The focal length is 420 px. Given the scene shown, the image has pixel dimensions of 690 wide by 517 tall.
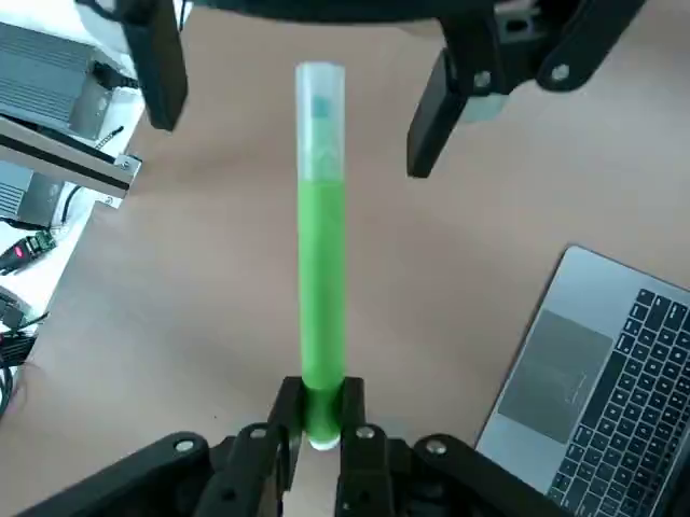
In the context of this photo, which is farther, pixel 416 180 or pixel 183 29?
pixel 183 29

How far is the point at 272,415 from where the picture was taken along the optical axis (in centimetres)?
12.2

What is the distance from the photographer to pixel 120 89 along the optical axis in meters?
0.604

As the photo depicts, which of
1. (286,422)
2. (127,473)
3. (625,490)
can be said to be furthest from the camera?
(625,490)

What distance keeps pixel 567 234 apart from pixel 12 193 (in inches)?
28.41

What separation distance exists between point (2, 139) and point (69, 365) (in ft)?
1.093

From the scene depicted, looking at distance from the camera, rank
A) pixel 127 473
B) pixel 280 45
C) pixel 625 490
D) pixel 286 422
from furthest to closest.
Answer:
pixel 280 45, pixel 625 490, pixel 286 422, pixel 127 473

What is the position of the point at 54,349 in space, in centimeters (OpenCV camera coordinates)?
(-42.0, 12.2, 59.5)

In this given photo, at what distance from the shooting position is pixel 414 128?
0.521 ft

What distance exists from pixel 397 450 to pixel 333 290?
51mm

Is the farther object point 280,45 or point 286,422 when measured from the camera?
point 280,45

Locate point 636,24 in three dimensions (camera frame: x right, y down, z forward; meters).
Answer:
(0.349, -0.290, 0.501)

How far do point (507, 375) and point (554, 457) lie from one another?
106mm

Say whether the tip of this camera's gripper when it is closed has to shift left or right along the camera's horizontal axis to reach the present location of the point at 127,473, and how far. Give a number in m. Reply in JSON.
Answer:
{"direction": "left", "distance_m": 0.040}

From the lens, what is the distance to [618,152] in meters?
0.496

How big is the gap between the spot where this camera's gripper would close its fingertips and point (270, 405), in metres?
0.420

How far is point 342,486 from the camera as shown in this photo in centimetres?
8.1

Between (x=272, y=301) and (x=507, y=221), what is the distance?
314mm

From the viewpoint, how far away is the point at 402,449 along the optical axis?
0.368 feet

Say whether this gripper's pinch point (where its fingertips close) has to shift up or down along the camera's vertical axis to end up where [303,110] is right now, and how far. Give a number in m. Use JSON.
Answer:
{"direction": "up", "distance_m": 0.096}

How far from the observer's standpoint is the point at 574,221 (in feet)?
1.638

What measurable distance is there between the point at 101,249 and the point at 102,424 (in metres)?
0.246

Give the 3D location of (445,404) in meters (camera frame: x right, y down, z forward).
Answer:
(0.121, 0.172, 0.510)

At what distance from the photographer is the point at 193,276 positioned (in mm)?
569

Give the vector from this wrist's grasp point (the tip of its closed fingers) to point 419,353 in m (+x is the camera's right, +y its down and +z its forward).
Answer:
(0.099, 0.060, 0.362)

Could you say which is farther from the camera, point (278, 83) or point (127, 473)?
point (278, 83)

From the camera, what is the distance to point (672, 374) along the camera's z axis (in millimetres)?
471
